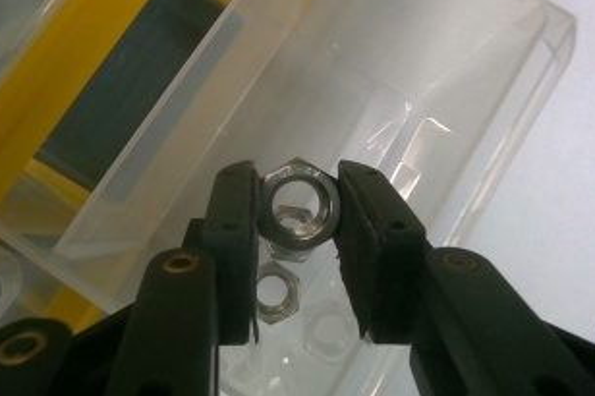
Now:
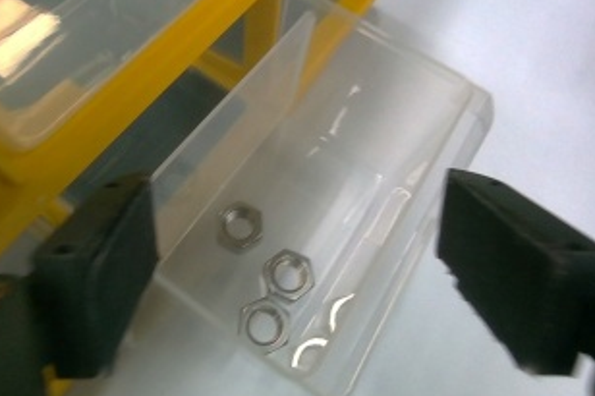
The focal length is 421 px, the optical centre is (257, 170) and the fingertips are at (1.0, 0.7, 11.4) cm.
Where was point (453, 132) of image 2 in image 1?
[520, 72]
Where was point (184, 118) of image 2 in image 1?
[170, 44]
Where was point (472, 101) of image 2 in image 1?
[548, 27]
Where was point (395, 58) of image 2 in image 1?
out of view
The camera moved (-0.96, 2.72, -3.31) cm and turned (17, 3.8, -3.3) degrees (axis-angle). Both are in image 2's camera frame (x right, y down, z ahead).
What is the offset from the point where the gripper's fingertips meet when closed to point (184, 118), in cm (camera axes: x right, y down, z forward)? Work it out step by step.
Match in image 1: (170, 44)
Lens distortion: small
Corrected for the turn = (170, 44) rotated by (-17, -3.8, 3.3) degrees = (148, 166)
Shift in y = 166 - 118 = 48 px
Pixels from centre = 166 - 170 = -4 px
Depth = (focal length * move down - pixels from centre * move ahead) / shift = (421 * 2.72 - (-4) * (-3.31)) / 48 = (1145.12 - 13.24) / 48 = 1131.88 / 48 = 23.6 cm
Right of the camera = (x - centre x) * depth / focal length = (184 - 257) * 23.6 / 421 = -4.1 cm
Down from the camera = (y - centre y) * depth / focal length = (118 - 170) * 23.6 / 421 = -2.9 cm
Offset = (right, down, depth) - fingertips = (-4.1, -2.9, 23.6) - (1.0, 0.7, 11.4) = (-5.1, -3.6, 12.2) cm
Between the fingers? no
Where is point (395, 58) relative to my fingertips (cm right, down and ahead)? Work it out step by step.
Match in image 1: out of view, so can't triangulate
Depth by eye ≈ 15.7 cm
Right of the camera = (x - centre x) * depth / focal length = (395 - 257) * 15.7 / 421 = 5.1 cm
Down from the camera = (y - centre y) * depth / focal length = (58 - 170) * 15.7 / 421 = -4.2 cm
Offset = (right, down, depth) - fingertips = (5.1, -4.2, 15.7) - (1.0, 0.7, 11.4) = (4.1, -4.9, 4.3) cm
Between the fingers? no
